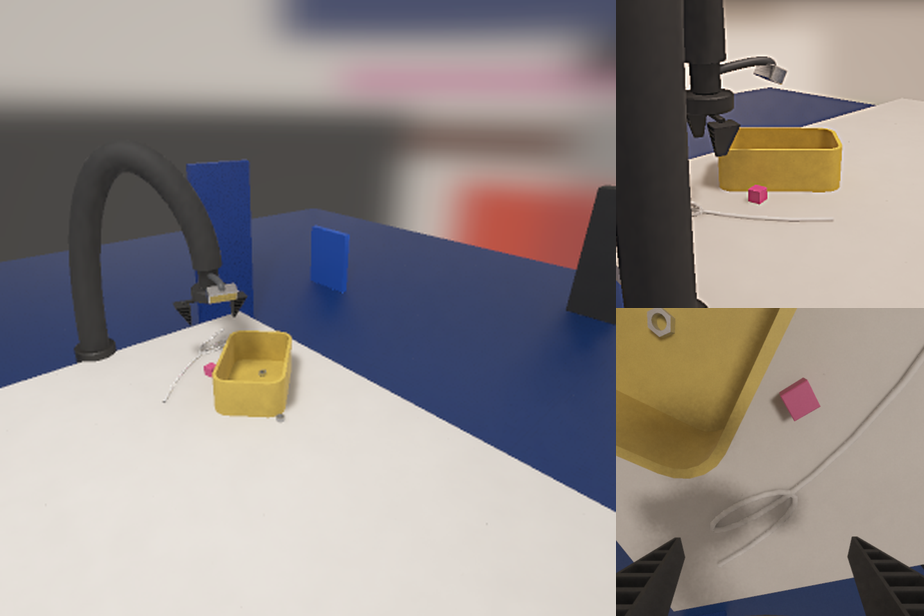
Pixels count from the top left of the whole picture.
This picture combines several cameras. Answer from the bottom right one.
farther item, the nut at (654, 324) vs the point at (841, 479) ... The point at (841, 479).
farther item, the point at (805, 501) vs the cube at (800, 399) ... The point at (805, 501).
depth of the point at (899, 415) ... 19.1 cm.
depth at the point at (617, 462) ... 20.8 cm.
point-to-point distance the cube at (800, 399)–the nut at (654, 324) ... 11.7 cm.
